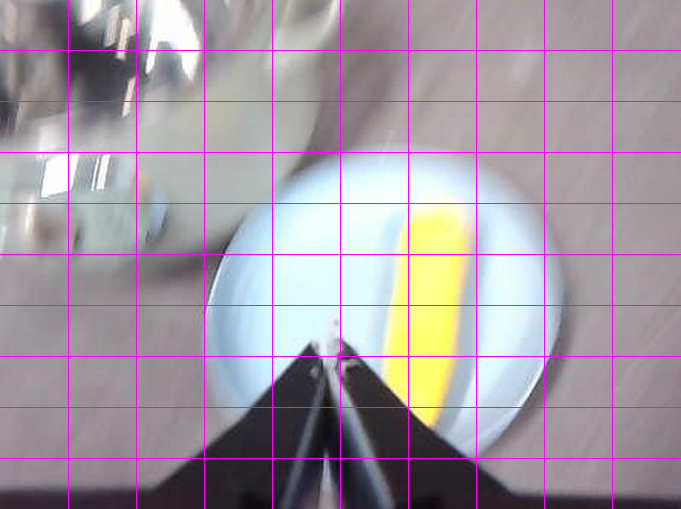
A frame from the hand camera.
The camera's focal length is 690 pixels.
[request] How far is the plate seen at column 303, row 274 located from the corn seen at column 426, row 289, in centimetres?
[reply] About 9.1 centimeters.
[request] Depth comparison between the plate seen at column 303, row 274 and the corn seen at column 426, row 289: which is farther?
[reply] The plate.
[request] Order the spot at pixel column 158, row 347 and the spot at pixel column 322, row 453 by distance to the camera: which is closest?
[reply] The spot at pixel column 322, row 453.
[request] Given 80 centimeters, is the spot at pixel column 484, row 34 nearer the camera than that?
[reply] Yes.
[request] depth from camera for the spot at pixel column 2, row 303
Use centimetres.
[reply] About 46.3 centimeters.
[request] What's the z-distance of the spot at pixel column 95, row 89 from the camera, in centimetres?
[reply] About 51.2 centimeters.
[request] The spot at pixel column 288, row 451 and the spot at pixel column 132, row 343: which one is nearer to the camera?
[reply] The spot at pixel column 288, row 451.
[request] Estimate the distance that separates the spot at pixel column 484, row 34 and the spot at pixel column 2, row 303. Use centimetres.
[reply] About 40.7 centimeters.
